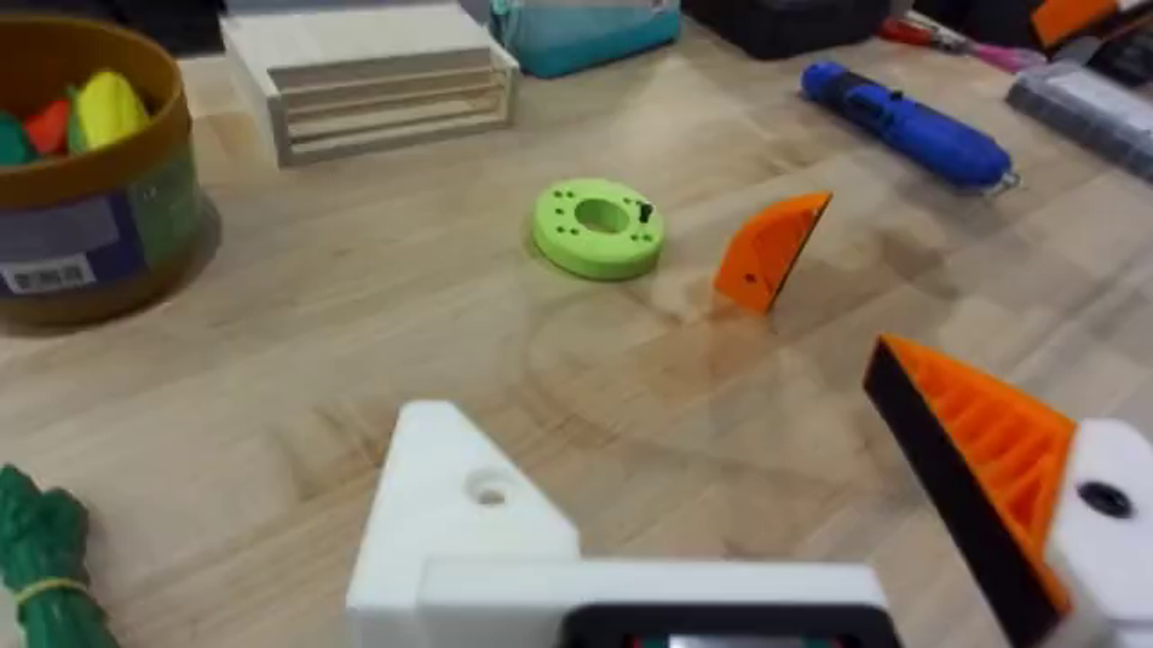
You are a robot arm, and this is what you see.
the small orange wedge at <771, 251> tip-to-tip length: 77 mm
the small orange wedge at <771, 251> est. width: 37 mm
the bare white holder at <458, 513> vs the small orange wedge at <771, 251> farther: The small orange wedge
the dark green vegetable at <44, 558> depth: 234 mm
